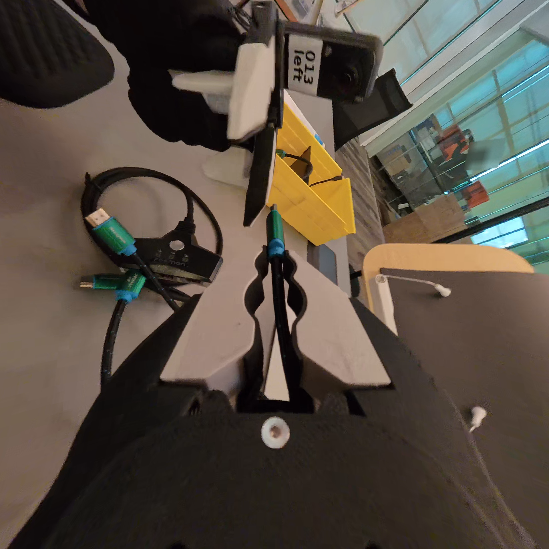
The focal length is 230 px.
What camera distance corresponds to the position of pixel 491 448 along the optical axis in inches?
8.93

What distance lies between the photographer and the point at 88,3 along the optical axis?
177 mm

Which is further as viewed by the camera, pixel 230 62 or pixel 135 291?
pixel 135 291

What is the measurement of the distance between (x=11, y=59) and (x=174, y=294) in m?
0.294

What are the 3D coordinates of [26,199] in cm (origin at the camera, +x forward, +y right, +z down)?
(22.3, -24.0, -7.2)

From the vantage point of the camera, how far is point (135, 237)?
0.931ft

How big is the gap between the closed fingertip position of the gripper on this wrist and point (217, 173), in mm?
96

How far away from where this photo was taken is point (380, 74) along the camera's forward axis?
408.2cm

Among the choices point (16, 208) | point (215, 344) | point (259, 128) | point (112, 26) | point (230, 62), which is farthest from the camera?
point (16, 208)

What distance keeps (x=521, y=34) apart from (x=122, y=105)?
5693 millimetres

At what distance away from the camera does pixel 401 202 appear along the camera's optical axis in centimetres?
471.6

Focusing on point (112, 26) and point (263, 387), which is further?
point (263, 387)

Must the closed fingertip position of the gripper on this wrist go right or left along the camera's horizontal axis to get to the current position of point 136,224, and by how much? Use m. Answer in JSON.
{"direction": "left", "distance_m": 0.174}

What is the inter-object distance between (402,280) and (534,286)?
178mm

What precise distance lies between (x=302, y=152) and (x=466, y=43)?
5.413 m

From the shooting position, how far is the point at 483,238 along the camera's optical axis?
169.17 inches

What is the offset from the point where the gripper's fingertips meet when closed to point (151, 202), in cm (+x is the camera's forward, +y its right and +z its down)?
(16.2, -16.8, -8.3)

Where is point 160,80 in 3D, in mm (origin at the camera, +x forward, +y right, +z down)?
(177, -88, -149)

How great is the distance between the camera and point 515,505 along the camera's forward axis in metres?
0.206

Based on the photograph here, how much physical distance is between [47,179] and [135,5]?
18.5 centimetres

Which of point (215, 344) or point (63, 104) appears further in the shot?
point (63, 104)

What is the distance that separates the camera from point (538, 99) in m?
3.922

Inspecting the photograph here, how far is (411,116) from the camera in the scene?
4286 millimetres

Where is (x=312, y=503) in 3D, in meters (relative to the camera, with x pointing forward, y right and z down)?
(0.040, 0.007, 0.040)

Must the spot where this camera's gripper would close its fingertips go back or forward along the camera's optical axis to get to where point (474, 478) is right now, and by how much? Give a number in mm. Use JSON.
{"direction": "back", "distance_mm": 106}

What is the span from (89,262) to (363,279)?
33.8 centimetres

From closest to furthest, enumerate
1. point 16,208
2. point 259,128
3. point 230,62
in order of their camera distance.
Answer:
point 259,128
point 230,62
point 16,208
